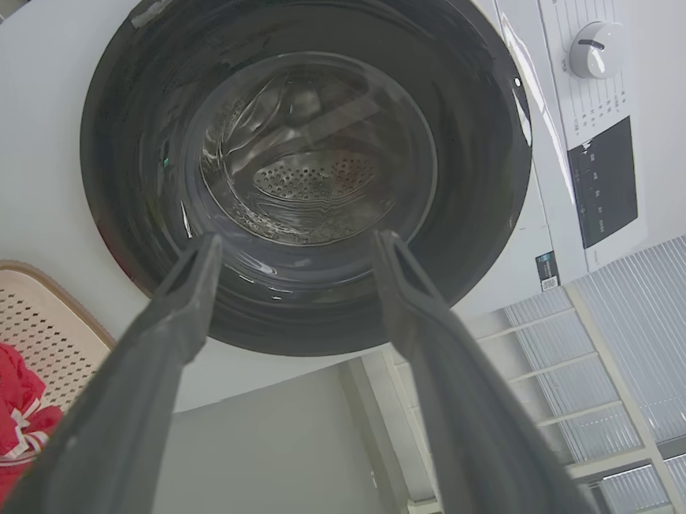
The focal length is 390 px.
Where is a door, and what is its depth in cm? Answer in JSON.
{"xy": [306, 145], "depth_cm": 49.2}
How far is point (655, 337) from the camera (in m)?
1.569
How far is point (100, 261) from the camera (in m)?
0.527
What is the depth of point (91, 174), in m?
0.427
